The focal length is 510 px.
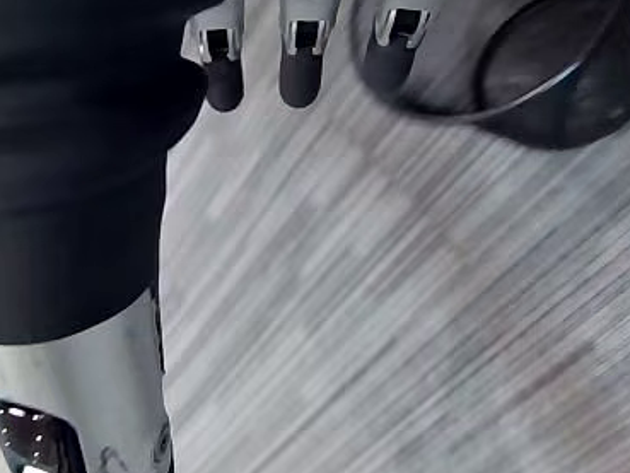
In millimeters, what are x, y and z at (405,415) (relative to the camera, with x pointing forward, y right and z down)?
(722, 113, 233)

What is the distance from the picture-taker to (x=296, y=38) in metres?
0.172

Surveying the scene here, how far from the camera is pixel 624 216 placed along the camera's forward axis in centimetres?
59.7

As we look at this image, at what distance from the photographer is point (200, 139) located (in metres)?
1.001

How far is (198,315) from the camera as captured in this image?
0.964 meters

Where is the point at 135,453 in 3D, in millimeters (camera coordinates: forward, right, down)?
(83, -29, 36)

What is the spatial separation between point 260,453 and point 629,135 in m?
0.669

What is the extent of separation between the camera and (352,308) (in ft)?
2.544

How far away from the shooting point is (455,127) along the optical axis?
704 mm

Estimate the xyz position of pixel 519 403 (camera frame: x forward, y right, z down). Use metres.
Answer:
(0.645, 0.225, 0.187)

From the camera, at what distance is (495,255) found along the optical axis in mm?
668

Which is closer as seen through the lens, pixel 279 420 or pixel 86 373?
pixel 86 373

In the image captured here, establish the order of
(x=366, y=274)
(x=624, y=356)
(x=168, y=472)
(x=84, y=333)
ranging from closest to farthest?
(x=84, y=333), (x=168, y=472), (x=624, y=356), (x=366, y=274)

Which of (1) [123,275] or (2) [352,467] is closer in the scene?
(1) [123,275]

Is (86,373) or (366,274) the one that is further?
(366,274)

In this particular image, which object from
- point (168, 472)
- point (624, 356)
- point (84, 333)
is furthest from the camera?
point (624, 356)

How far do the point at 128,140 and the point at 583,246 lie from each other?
0.638 meters

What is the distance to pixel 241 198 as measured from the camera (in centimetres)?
91.9

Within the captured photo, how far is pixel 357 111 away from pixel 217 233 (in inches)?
13.59

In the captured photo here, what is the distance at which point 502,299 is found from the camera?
66.1 centimetres

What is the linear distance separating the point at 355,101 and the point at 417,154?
0.134 meters

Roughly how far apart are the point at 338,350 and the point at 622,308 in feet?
1.137

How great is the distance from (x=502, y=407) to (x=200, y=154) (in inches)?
25.98
